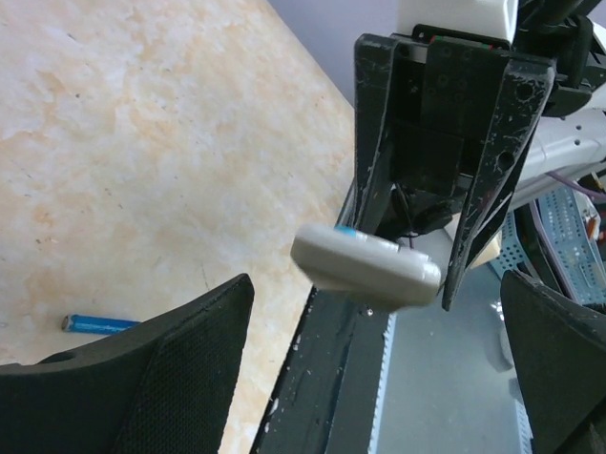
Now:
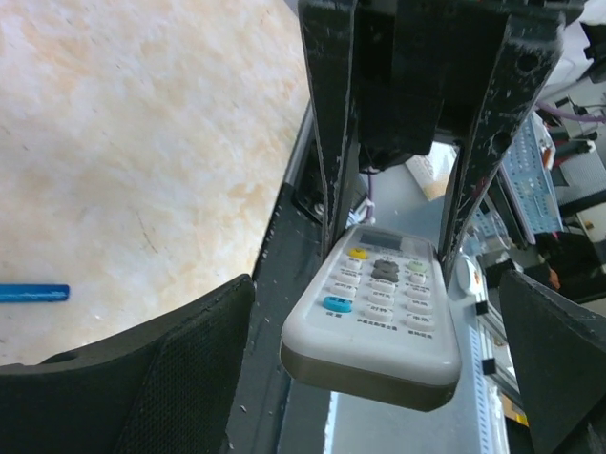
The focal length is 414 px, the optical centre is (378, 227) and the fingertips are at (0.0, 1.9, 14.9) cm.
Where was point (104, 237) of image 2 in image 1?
[172, 283]
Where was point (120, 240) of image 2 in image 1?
[185, 288]
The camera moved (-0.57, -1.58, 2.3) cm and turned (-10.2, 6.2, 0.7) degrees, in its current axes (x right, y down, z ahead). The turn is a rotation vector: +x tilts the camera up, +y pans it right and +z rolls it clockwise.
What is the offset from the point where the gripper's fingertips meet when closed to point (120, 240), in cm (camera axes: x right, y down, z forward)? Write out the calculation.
In image 1: (185, 288)
Lens distortion: small
Without the rotation = (185, 288) rotated by (10.2, -6.2, -0.7) degrees = (130, 218)
Parallax in y = 218 - 240 = -22 px
Pixels from centre = 218 - 227 = -9 px
Depth = (focal length * move down - pixels from centre * move ahead) / parallax = (414 * (-1.58) - (-9) * 2.3) / (-22) = (-654.12 - (-20.7)) / (-22) = -633.42 / (-22) = 28.8 cm
Right of the camera ~ -18.2 cm
Down from the camera ~ 1.0 cm
From the fingertips = (right, down, depth) - fingertips = (-18.2, 1.0, 28.8) - (0.0, 1.9, 14.9) = (-18.2, -0.9, 13.9) cm
Would closing now pinch that exact spot? no
